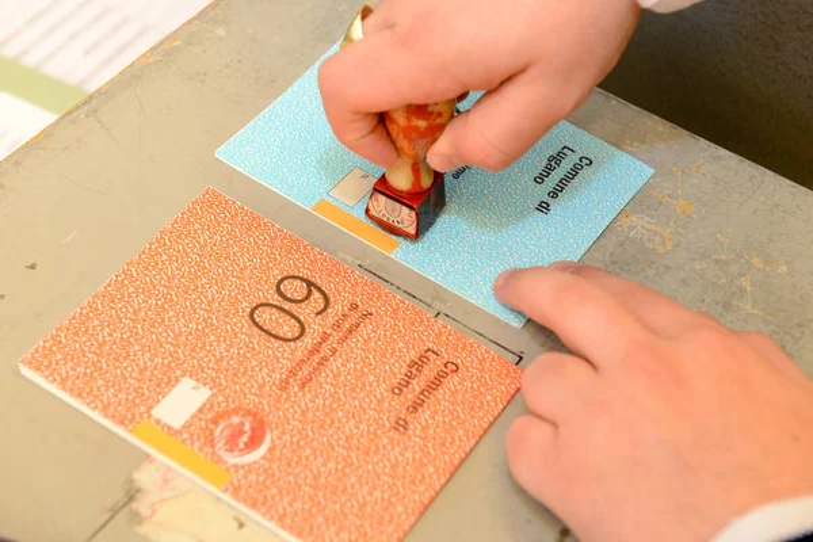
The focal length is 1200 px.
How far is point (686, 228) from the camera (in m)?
0.533
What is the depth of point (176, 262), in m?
0.502
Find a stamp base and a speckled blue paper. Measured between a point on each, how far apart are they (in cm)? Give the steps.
Stamp base: pixel (405, 207), depth ≈ 51.1 cm
Speckled blue paper: pixel (472, 198), depth ≈ 54.1 cm
Gap across the image ≈ 3.1 cm
Depth gap = 54.1 - 51.1 = 3.0 cm
Total distance = √(gap across the image² + depth gap²) = √(3.1² + 3.0²) = 4.3 cm
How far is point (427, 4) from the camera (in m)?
0.455
